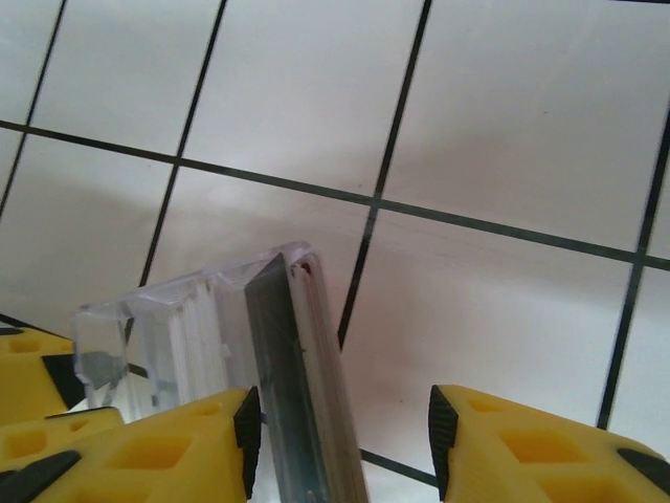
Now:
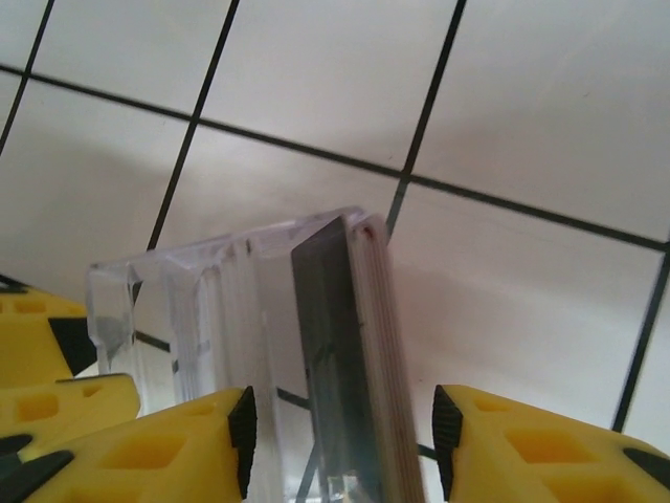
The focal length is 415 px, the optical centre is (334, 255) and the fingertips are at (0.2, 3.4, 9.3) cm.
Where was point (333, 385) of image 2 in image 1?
[275, 412]
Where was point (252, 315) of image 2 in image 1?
[215, 348]
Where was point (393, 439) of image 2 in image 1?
[337, 460]
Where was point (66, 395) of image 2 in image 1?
[54, 430]
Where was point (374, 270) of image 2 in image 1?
[314, 304]
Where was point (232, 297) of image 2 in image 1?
[195, 331]
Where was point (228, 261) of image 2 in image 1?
[190, 298]
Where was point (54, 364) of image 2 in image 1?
[49, 402]
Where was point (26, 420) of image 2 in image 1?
[16, 456]
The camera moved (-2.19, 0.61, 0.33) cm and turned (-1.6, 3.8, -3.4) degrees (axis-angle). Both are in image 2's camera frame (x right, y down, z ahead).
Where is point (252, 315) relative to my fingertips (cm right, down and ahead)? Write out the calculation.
Same point in image 1: (215, 348)
Lens distortion: small
Without the rotation = (215, 348) rotated by (1.6, -3.8, 3.4) degrees = (180, 330)
Disparity in x = 180 - 252 = -72 px
Pixels from centre = 180 - 334 = -154 px
Depth = (focal length * move right - pixels from centre * move ahead) / disparity = (415 * (-2.19) - (-154) * 0.33) / (-72) = (-908.85 - (-50.82)) / (-72) = -858.03 / (-72) = 11.9 cm
Right of the camera = (x - centre x) * depth / focal length = (252 - 334) * 11.9 / 415 = -2.4 cm
Down from the camera = (y - centre y) * depth / focal length = (315 - 255) * 11.9 / 415 = 1.7 cm
Offset = (right, down, depth) - fingertips = (-2.4, 1.7, 11.9) - (0.2, 3.4, 9.3) = (-2.6, -1.7, 2.6) cm
Between the fingers? no
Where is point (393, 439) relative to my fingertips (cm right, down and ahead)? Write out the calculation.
Same point in image 1: (337, 460)
Lens distortion: small
Without the rotation = (337, 460) rotated by (1.6, -3.8, 3.4) degrees = (298, 445)
Disparity in x = 298 - 393 = -95 px
Pixels from centre = 298 - 334 = -36 px
Depth = (focal length * move right - pixels from centre * move ahead) / disparity = (415 * (-2.19) - (-36) * 0.33) / (-95) = (-908.85 - (-11.88)) / (-95) = -896.97 / (-95) = 9.4 cm
Right of the camera = (x - centre x) * depth / focal length = (393 - 334) * 9.4 / 415 = 1.3 cm
Down from the camera = (y - centre y) * depth / focal length = (439 - 255) * 9.4 / 415 = 4.2 cm
Offset = (right, down, depth) - fingertips = (1.3, 4.2, 9.4) - (0.2, 3.4, 9.3) = (1.1, 0.8, 0.1) cm
Between the fingers? yes
